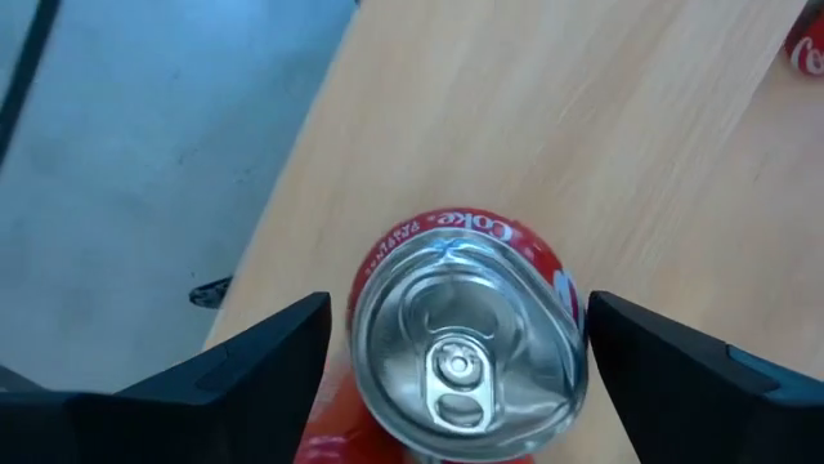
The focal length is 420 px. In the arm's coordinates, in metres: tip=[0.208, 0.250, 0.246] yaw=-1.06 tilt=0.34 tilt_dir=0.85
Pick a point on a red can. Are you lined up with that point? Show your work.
Red can: pixel (470, 340)
Where the gripper would land: (454, 309)
Offset right in the picture: about 0.004 m
Offset up in the picture: about -0.006 m
Picture right, in the arm's axes = (cos(yaw), sin(yaw)) = (cos(-1.06), sin(-1.06)) = (0.489, -0.872)
Picture up, in the arm's axes = (-sin(yaw), cos(yaw)) = (0.872, 0.489)
Move = offset right * picture right + offset up * picture up = 0.004 * (0.489, -0.872) + (-0.006) * (0.872, 0.489) = (-0.003, -0.006) m
Target = tip + move = (0.208, 0.250) + (-0.003, -0.006) = (0.205, 0.244) m
Length of the move = sqrt((-0.003)^2 + (-0.006)^2) = 0.007 m
Lined up (within 0.02 m)? 0.007 < 0.02, so yes
